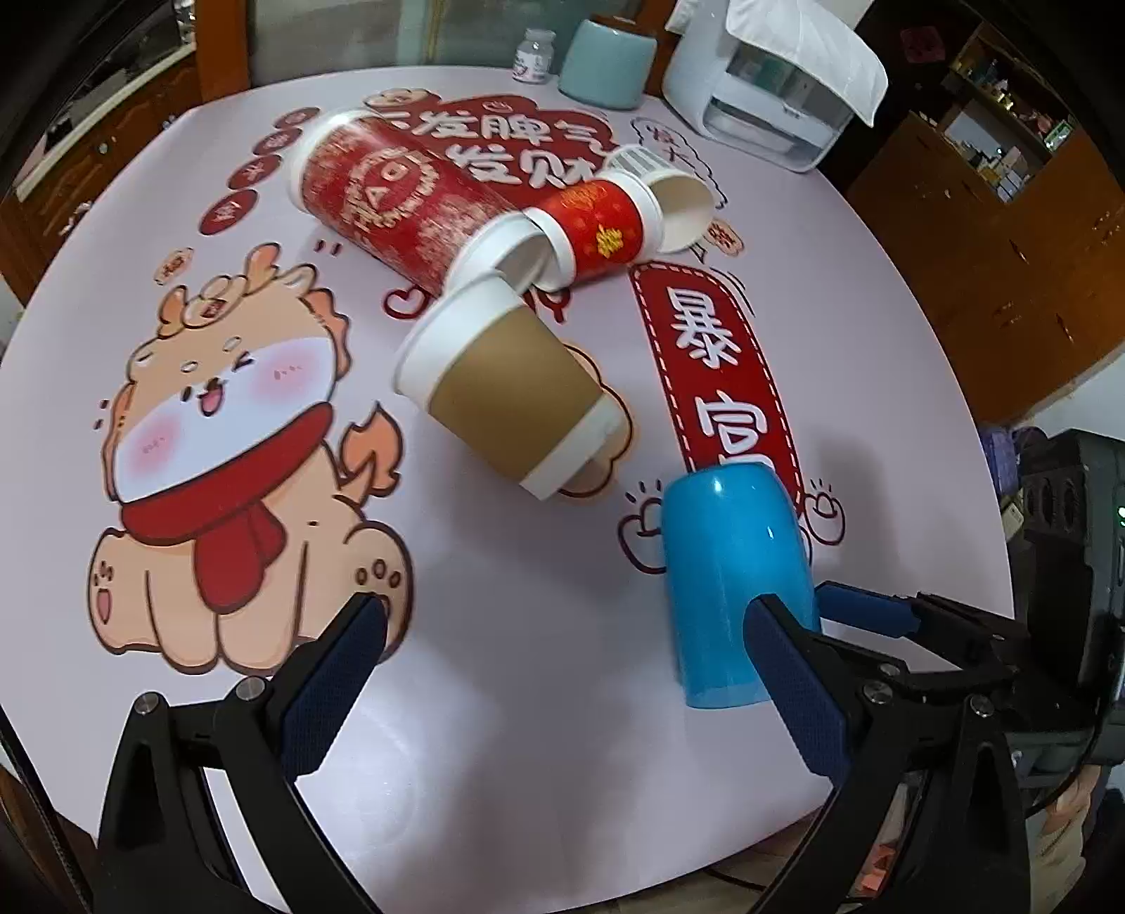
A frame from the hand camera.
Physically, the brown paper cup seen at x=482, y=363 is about 8.5 centimetres in length.
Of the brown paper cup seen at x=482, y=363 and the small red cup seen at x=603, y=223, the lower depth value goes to the brown paper cup.
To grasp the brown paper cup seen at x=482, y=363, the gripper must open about 5.7 centimetres.
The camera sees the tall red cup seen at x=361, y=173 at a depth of 17.4 centimetres.
